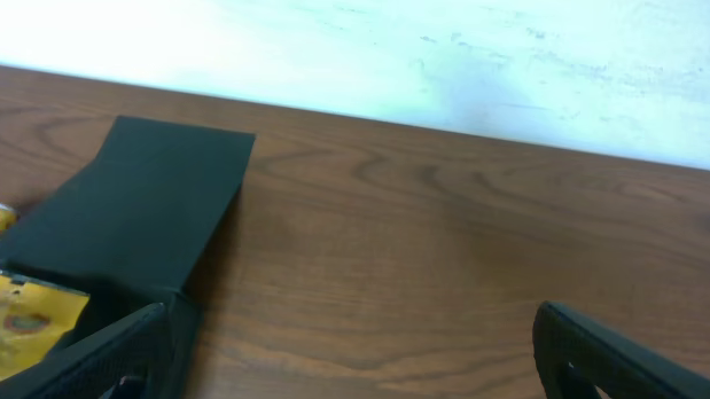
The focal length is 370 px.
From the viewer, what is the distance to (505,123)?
21.71 inches

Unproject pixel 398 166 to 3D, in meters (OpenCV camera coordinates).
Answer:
(0.061, -0.046, 0.523)

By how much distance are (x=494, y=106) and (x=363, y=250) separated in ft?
0.913

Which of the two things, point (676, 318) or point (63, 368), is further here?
point (676, 318)

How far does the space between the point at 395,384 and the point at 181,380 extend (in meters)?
0.222

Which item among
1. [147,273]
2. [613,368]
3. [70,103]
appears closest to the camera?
[613,368]

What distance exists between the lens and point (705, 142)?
1.769 feet

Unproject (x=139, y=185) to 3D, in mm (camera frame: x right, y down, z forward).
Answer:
(-270, -18, 457)

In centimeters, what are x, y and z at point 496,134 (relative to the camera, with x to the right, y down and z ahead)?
(21.6, -10.0, 57.3)

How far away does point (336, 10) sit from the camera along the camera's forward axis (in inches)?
17.07

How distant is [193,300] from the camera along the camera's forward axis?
41.8 centimetres

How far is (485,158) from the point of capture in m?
0.541

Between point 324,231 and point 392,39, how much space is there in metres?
0.253

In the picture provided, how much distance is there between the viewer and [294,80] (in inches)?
20.78

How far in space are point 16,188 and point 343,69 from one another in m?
0.448

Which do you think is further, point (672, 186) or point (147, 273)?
point (672, 186)

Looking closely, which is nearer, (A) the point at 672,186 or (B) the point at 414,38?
(B) the point at 414,38

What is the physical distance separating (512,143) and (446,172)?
11.9 cm

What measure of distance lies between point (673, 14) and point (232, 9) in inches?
19.28

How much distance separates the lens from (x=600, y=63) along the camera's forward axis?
45.3 centimetres

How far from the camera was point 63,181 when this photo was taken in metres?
0.471

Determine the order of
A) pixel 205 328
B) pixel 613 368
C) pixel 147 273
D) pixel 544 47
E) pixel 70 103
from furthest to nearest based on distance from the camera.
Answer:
pixel 70 103 > pixel 544 47 > pixel 205 328 > pixel 147 273 > pixel 613 368

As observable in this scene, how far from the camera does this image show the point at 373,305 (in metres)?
0.433
